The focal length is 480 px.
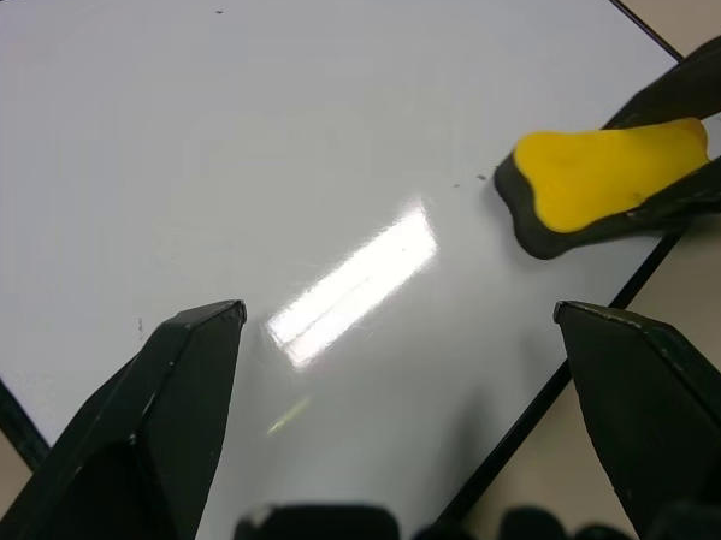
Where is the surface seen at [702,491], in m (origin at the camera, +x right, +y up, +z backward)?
(0.046, -0.030, -0.062)

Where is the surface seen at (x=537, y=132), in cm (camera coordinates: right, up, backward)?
(5.6, 4.4, -15.0)

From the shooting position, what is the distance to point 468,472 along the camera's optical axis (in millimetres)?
114

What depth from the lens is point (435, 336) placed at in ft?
0.429

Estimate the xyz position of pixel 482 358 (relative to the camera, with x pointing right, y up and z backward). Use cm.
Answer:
(3.4, -2.5, -13.1)

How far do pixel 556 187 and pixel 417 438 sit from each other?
0.278ft

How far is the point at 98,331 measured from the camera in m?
0.110

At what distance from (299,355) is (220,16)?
0.120m

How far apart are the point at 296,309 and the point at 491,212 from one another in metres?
0.074

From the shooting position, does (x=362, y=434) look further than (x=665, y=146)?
No

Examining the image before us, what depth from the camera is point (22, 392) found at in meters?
0.101

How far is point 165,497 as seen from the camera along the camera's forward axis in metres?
0.063

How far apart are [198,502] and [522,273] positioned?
114 mm

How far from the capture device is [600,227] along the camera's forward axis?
0.142 m

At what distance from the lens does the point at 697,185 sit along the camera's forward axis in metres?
0.134

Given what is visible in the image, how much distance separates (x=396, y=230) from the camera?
0.144 m

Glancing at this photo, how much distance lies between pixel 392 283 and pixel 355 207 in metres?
0.026

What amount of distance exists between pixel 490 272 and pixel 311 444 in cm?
7.5

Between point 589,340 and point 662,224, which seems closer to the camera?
point 589,340

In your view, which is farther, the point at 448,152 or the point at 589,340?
the point at 448,152

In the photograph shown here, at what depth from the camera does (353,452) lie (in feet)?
0.367
